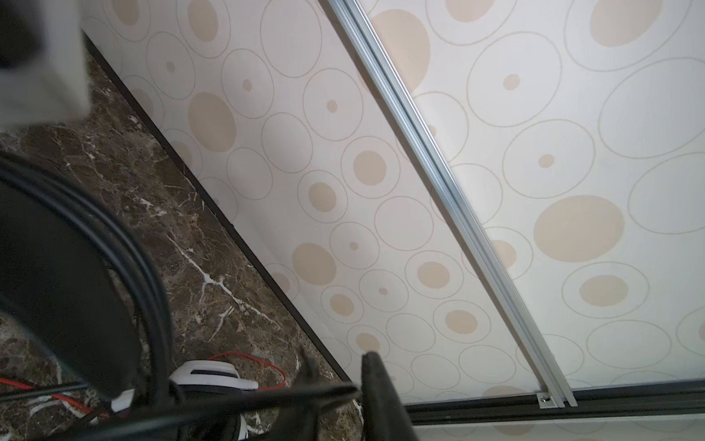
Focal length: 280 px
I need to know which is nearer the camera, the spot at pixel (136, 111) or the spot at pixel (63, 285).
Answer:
spot at pixel (63, 285)
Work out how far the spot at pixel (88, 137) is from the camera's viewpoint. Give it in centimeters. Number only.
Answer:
41.7
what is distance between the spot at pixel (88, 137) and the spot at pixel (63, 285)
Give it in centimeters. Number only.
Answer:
48.5
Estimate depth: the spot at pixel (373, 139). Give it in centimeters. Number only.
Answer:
44.3
